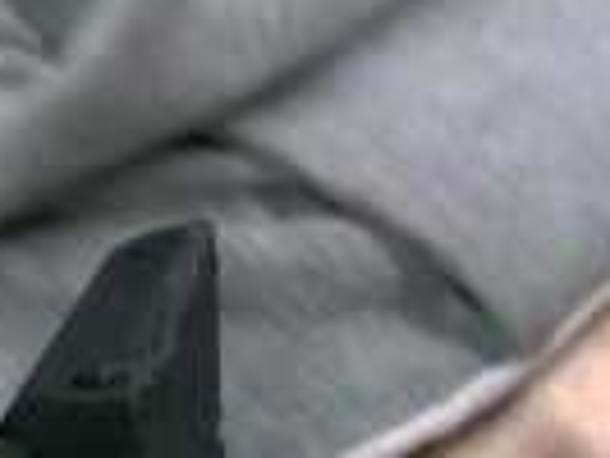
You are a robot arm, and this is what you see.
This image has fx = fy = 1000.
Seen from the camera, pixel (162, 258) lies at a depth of 91 mm.
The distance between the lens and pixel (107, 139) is 112 mm.
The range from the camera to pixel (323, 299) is 101 mm.
